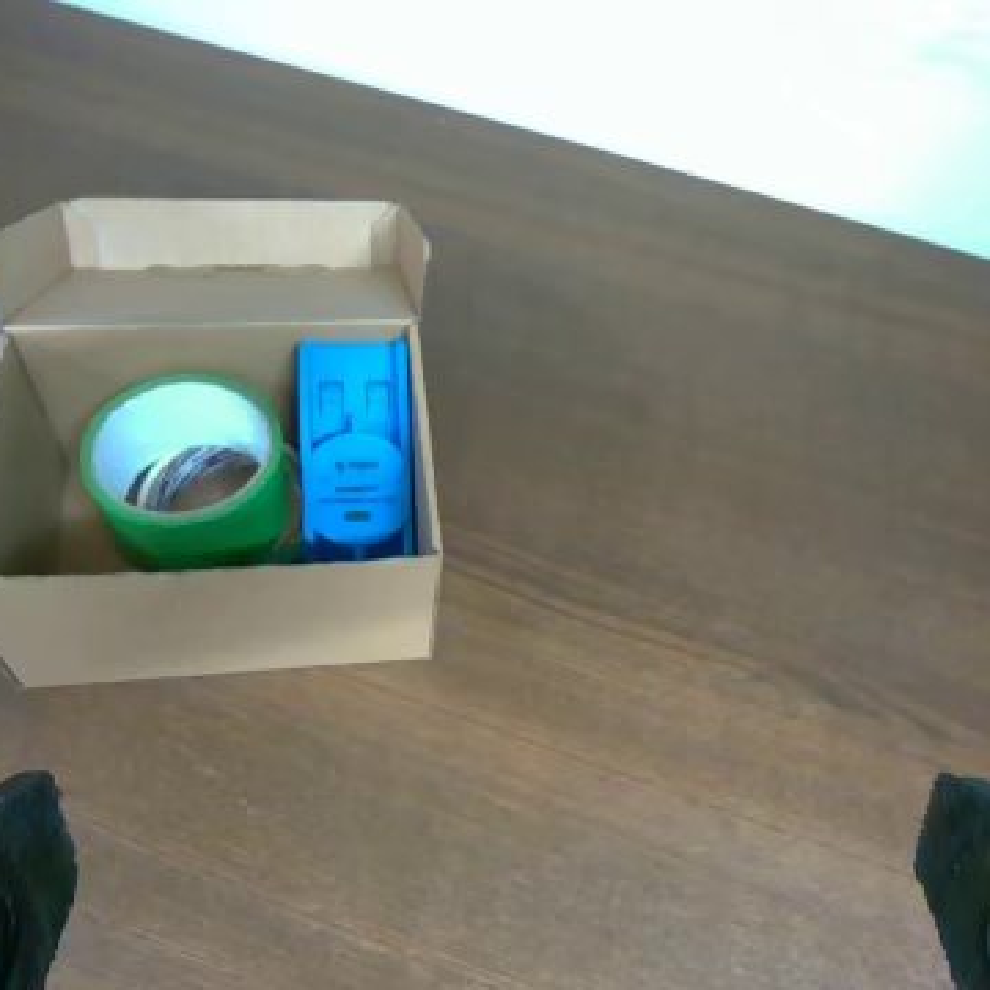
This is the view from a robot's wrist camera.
Does the box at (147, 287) sit on the left-hand side of the gripper in this picture? Answer yes or no.
yes
Please say if the blue case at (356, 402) is on the left or right of the tool. Reply in plain English.
Looks like left.
How far ahead of your fingertips is the box, counting only the way the gripper faces? Reply in plain English.
Around 38.9 centimetres forward.
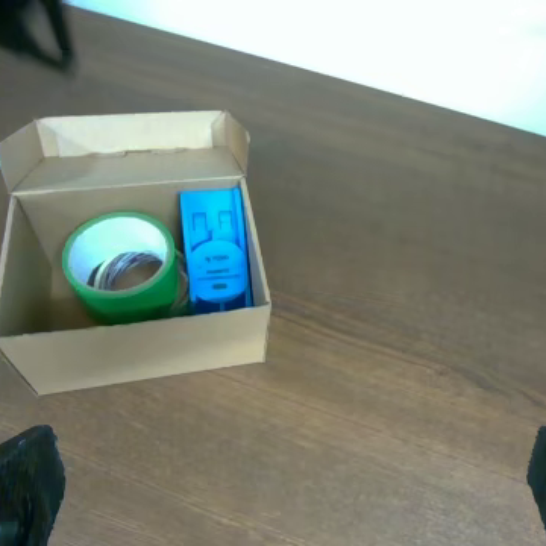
Does the blue case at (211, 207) sit on the left-hand side of the gripper in this picture? Answer yes or no.
yes
Please say if the box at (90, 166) is on the left or right of the tool. Reply in plain English.
Looks like left.
How far ahead of your fingertips is the blue case, counting only the way the gripper faces? Reply in plain English.
Around 34.6 centimetres forward.
